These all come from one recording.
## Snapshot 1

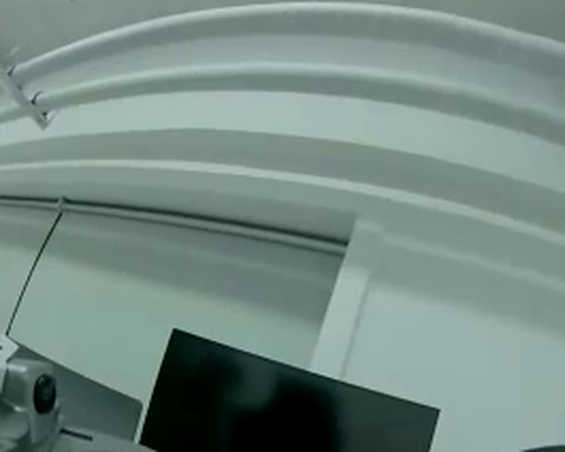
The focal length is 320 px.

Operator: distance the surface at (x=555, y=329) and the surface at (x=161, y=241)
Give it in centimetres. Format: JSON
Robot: {"result_cm": 157}
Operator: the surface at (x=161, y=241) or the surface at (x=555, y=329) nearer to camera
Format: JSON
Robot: {"result": "surface at (x=555, y=329)"}
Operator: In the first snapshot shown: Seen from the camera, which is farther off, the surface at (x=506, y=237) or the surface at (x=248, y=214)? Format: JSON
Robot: {"result": "surface at (x=248, y=214)"}
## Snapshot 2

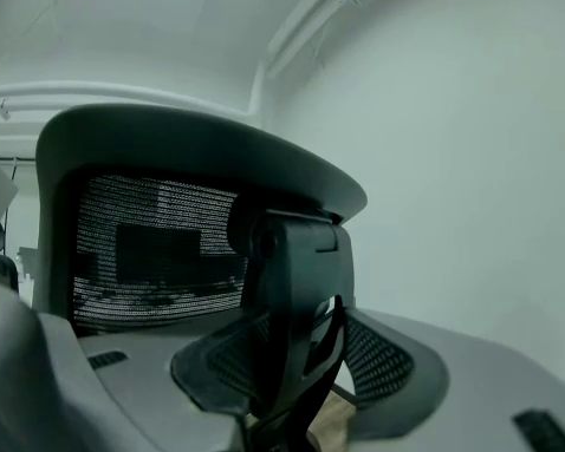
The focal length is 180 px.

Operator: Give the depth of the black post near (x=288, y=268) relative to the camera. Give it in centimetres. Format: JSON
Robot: {"result_cm": 9}
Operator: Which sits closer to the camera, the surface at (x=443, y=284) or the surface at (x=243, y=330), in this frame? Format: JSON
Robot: {"result": "surface at (x=243, y=330)"}
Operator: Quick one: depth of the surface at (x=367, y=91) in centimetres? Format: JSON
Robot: {"result_cm": 83}
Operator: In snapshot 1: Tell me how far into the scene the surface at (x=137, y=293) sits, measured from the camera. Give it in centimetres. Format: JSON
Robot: {"result_cm": 135}
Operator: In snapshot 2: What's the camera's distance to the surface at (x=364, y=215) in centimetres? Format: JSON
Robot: {"result_cm": 86}
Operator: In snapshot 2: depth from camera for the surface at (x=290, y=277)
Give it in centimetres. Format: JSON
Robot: {"result_cm": 9}
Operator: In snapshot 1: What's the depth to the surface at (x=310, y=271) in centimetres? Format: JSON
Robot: {"result_cm": 121}
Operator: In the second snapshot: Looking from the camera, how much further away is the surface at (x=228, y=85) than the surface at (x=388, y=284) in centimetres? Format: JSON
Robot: {"result_cm": 60}
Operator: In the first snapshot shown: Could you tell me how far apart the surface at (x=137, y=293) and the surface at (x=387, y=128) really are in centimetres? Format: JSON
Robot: {"result_cm": 115}
